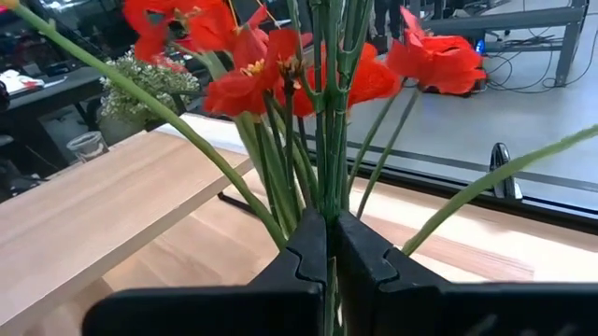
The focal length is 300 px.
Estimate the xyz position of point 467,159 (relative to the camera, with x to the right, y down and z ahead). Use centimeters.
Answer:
(95.3, -5.5, 176.8)

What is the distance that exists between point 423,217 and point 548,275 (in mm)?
125

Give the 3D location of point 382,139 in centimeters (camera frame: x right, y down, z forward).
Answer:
(55.7, -20.8, 217.6)

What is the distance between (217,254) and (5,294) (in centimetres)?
21.8

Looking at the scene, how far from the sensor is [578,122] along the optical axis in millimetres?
1836

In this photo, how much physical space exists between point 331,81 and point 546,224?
1.114ft

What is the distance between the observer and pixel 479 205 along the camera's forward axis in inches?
13.89

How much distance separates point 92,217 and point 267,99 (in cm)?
19.6

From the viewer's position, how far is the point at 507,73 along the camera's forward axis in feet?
8.320

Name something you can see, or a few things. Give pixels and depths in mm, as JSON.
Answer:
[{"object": "green stems", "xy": [322, 159], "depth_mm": 100}]

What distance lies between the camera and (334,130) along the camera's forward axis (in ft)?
0.316

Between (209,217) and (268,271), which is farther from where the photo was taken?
(209,217)

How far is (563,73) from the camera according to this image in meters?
2.298

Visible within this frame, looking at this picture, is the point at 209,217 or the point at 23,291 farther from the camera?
the point at 209,217

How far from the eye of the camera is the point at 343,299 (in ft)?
0.281

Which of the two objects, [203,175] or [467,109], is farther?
[467,109]

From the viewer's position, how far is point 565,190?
1.411 meters

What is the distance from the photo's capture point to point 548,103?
2101 mm
